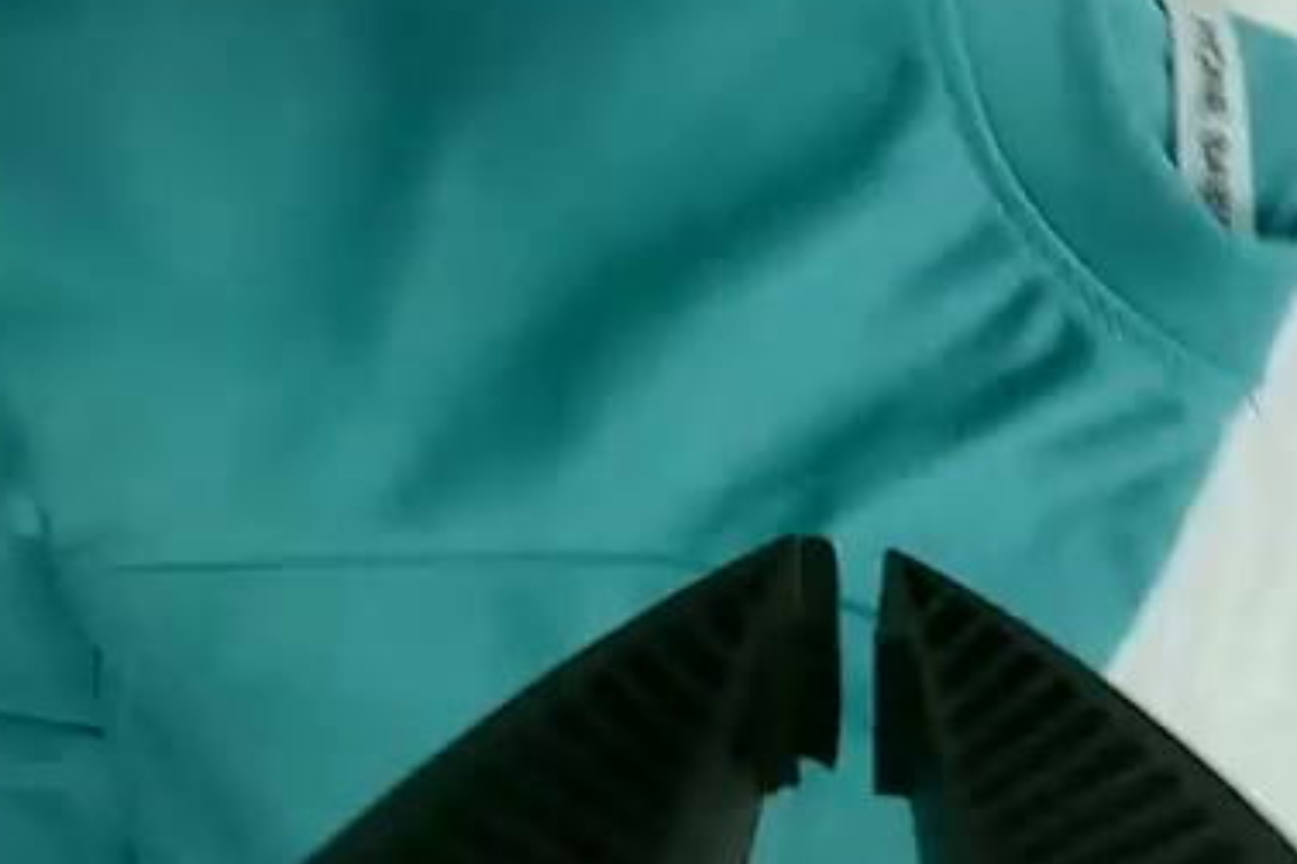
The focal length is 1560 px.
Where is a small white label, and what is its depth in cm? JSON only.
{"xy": [1205, 43], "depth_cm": 23.8}
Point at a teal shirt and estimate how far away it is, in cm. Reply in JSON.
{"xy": [417, 177], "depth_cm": 21.7}
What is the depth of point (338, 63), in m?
0.22
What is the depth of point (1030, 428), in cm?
23.3
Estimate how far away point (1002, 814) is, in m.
0.10
